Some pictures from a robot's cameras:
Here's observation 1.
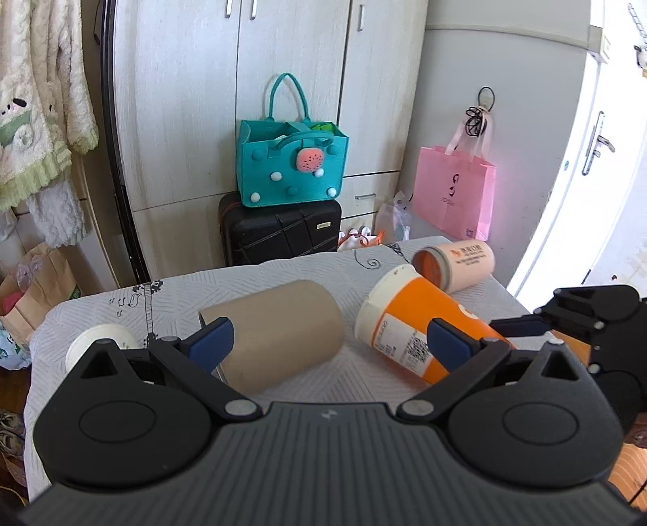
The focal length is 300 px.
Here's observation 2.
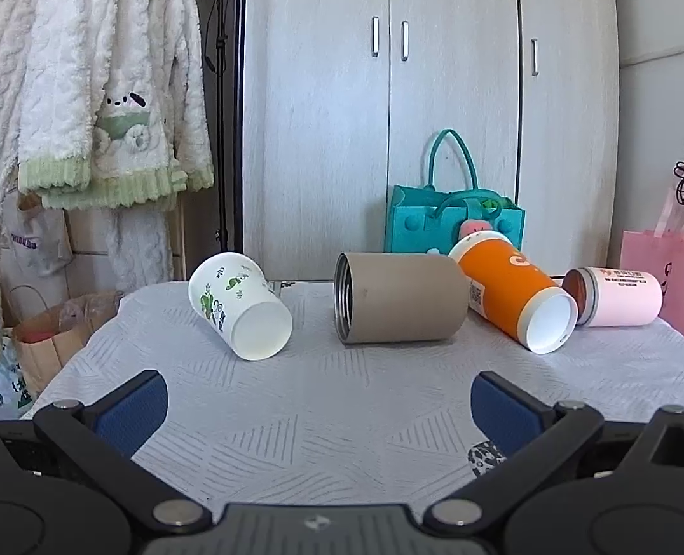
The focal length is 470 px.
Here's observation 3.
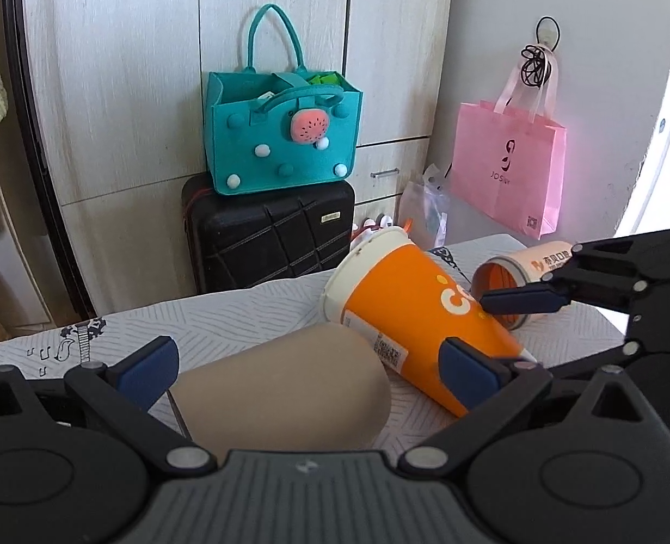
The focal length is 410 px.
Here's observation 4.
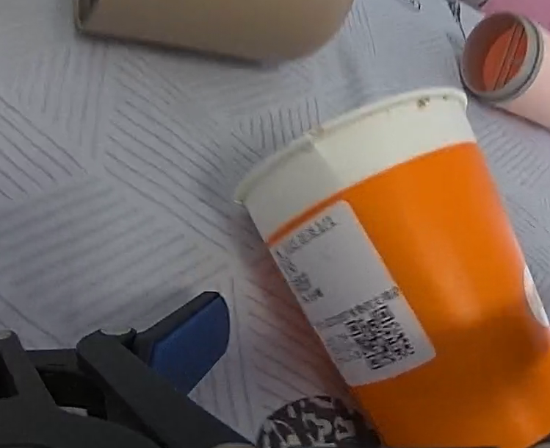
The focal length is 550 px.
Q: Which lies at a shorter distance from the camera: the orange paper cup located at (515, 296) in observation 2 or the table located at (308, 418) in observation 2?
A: the table
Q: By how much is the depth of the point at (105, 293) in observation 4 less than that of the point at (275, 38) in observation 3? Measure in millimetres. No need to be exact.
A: 594 mm
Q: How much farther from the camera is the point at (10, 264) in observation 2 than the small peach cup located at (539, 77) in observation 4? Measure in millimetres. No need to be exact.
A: 859 mm
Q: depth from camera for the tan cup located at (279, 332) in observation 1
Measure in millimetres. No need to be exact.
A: around 206 mm
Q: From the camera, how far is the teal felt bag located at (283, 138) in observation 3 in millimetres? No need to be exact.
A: around 705 mm
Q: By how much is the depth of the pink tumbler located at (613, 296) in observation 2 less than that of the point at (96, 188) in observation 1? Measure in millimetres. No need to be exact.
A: 391 mm
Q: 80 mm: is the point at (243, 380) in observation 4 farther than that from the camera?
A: yes
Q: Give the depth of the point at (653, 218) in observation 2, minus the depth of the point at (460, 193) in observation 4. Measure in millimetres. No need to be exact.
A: 922 mm
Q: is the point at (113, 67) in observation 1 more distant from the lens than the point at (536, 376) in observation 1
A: yes
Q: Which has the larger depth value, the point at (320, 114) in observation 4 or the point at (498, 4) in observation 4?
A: the point at (498, 4) in observation 4
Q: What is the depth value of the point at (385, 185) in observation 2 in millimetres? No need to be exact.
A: around 1118 mm
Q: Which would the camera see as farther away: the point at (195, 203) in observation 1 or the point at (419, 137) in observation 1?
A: the point at (419, 137) in observation 1
